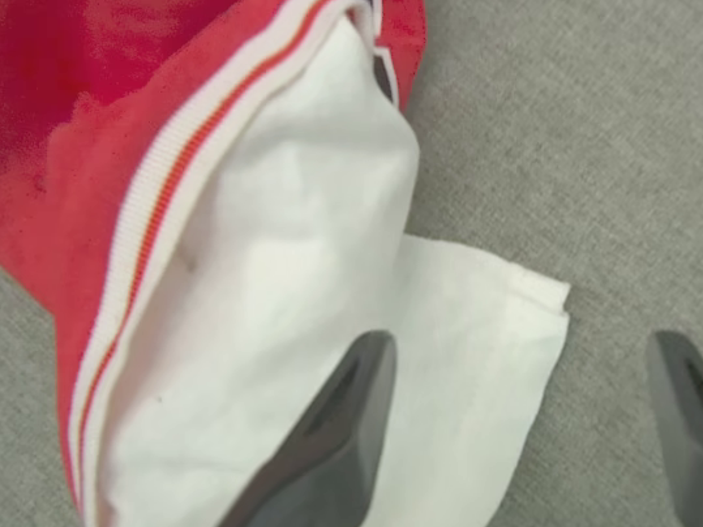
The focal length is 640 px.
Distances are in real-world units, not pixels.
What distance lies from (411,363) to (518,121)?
0.247 feet

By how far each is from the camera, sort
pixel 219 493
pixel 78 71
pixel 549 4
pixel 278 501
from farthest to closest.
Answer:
pixel 549 4, pixel 78 71, pixel 219 493, pixel 278 501

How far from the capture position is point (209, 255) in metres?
0.14

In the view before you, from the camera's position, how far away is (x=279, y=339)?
0.13 metres

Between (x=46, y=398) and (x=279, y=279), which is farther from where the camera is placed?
(x=46, y=398)

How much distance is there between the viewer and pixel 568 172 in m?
0.17

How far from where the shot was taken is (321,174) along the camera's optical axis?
13.4 cm

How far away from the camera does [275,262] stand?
0.439 ft

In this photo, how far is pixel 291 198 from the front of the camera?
0.13 m

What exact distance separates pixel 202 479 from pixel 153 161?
0.202 ft

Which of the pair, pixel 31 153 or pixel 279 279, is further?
pixel 31 153

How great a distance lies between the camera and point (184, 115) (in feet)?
0.44

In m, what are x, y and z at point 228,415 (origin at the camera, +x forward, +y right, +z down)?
(0.129, -0.023, 0.029)

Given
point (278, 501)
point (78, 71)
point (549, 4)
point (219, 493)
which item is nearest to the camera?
point (278, 501)

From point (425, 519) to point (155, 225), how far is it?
9.1cm

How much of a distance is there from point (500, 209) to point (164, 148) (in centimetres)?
8.5

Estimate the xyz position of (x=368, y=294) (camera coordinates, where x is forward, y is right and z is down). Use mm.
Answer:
(139, 4, 6)

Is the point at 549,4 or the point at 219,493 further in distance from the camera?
the point at 549,4

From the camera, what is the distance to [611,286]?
165mm

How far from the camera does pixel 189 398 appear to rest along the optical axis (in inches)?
5.17

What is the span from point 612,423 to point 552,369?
22 millimetres

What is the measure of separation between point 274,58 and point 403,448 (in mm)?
92

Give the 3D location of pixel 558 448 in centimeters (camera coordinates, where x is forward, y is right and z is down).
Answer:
(15.8, 5.3, 4.9)
